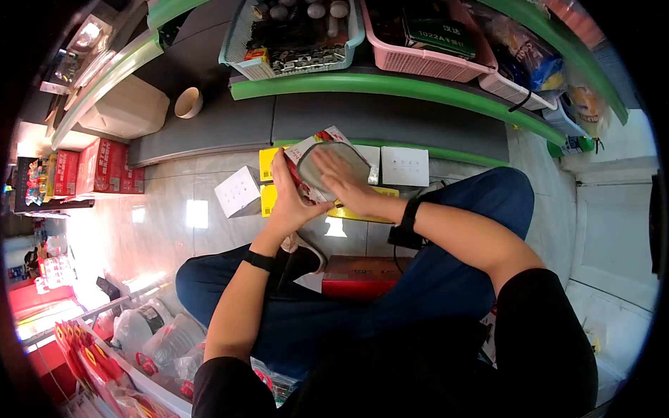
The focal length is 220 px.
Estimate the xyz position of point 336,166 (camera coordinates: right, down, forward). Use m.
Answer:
(0.003, -0.093, 0.471)

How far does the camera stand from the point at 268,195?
2.042 feet

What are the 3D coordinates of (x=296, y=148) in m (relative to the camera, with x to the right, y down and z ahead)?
(-0.081, -0.131, 0.455)

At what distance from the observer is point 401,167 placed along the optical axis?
621 millimetres

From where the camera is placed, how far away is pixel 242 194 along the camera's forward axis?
2.125 ft

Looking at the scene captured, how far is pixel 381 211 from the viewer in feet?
1.298

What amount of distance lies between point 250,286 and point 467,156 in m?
0.929

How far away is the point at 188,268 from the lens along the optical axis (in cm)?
37.7

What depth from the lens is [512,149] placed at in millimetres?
820

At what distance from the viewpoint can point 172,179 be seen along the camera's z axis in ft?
3.089

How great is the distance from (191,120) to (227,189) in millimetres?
464

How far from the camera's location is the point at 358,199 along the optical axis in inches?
16.18

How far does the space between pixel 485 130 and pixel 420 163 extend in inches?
17.50

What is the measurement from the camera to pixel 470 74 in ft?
0.970

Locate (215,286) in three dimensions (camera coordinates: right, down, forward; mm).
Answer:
(-232, 148, 360)
